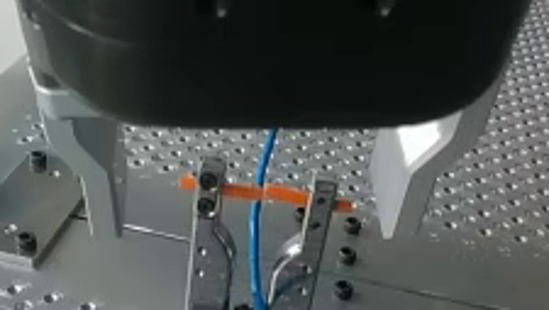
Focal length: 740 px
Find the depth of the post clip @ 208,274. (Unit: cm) Close to 18.8 cm.
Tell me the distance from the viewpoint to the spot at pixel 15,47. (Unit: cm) About 175.8 cm from the camera.
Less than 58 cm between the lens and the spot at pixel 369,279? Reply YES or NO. YES
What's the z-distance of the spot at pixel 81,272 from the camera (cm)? It's about 38.3 cm away.
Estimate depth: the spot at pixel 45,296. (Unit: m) Estimated at 0.364 m.
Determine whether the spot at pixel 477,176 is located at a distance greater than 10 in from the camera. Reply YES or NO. YES
